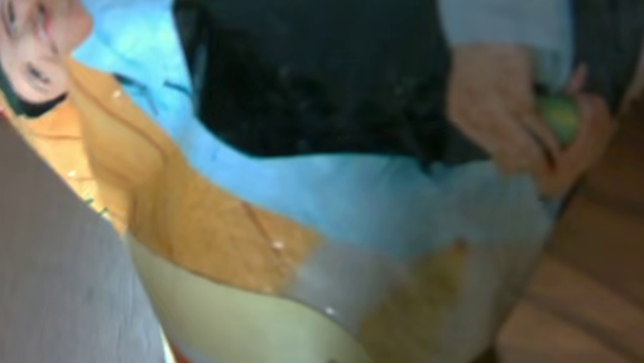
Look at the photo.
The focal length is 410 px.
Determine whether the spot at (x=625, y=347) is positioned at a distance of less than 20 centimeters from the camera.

Yes.

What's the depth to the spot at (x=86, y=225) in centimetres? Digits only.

12.5

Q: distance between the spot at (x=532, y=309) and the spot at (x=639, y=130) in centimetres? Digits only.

5.8

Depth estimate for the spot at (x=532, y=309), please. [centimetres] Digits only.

12.8

